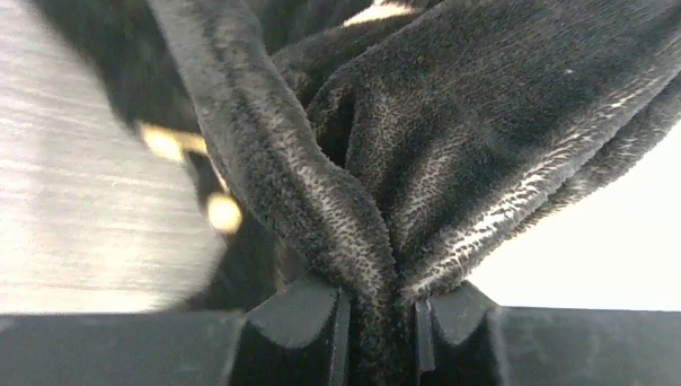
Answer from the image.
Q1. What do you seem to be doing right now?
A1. I seem to be gripping and handling a piece of soft fabric.

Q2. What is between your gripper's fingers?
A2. A bunched-up part of a soft, fuzzy fabric is between the fingers.

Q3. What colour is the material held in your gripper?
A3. It is dark grey to black.

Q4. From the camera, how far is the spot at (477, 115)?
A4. Approximately 141 mm.

